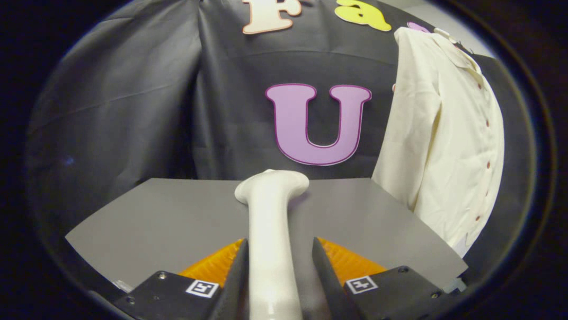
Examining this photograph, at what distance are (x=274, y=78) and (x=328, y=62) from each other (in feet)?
0.59

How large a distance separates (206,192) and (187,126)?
284 mm

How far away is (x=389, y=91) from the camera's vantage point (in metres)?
0.43

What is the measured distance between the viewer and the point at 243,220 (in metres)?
0.20

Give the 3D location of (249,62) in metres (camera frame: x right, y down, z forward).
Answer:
(-0.107, -0.356, 0.465)

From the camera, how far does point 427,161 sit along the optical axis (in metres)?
0.18

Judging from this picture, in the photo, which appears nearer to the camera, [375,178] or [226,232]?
[226,232]

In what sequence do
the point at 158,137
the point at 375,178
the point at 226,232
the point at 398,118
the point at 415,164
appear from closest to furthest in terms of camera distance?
the point at 226,232
the point at 415,164
the point at 398,118
the point at 375,178
the point at 158,137

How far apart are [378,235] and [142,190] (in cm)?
41.8

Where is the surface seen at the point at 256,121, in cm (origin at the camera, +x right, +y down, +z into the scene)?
(-8.7, -14.1, 53.3)

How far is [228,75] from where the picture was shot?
0.47m

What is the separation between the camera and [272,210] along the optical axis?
0.511ft

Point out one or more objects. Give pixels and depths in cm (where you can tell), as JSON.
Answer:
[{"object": "grey bench", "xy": [163, 216], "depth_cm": 19.1}, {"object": "shirt", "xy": [444, 143]}, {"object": "smooth white plastic garment steamer", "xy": [273, 238]}, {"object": "cloth wall", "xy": [151, 89], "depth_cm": 31.2}]

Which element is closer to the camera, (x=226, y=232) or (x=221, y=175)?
(x=226, y=232)

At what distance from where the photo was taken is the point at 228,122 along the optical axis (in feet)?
1.70

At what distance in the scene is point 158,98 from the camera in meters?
0.33

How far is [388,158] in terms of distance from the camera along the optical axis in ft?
0.84

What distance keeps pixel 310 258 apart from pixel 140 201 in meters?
0.30
